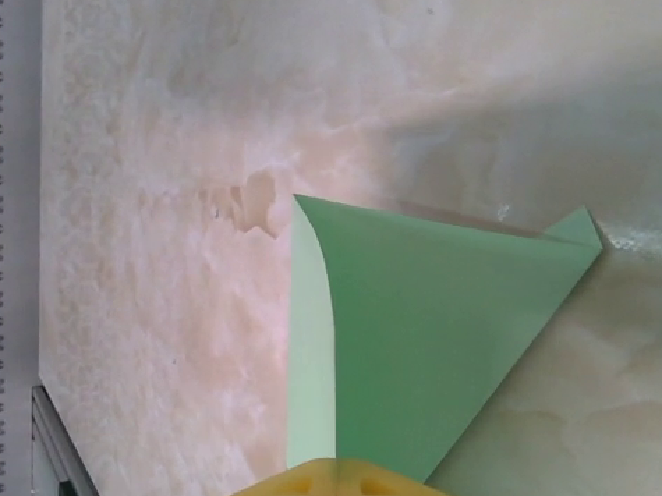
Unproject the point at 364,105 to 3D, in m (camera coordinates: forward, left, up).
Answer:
(0.183, -0.011, 0.047)

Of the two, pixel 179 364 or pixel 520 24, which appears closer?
pixel 520 24

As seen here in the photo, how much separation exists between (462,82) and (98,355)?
39.3 cm

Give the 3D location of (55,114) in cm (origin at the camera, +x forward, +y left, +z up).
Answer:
(56.5, 28.1, 13.5)

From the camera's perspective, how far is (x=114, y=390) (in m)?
0.409

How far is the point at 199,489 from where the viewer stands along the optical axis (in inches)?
11.28

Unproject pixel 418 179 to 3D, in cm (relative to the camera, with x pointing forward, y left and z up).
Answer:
(16.3, -2.6, 2.0)

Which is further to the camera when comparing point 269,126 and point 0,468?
point 0,468

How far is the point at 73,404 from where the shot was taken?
0.516 metres

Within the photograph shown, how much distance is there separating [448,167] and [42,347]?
0.625 meters

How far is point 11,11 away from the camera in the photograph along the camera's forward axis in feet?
2.054

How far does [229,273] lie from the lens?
258 mm

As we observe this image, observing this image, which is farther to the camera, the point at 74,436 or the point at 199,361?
the point at 74,436

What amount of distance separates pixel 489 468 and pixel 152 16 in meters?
0.319

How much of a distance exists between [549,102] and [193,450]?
0.252m

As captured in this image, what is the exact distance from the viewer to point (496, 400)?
0.459 ft

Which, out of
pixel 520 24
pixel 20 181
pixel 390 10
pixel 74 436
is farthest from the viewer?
pixel 20 181

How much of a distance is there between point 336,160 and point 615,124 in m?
0.097

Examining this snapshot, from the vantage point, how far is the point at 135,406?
0.370 m

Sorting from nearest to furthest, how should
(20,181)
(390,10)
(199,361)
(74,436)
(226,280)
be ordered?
(390,10)
(226,280)
(199,361)
(74,436)
(20,181)

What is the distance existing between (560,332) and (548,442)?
0.088 ft

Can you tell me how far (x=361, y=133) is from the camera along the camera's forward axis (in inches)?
7.23

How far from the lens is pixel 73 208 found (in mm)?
506
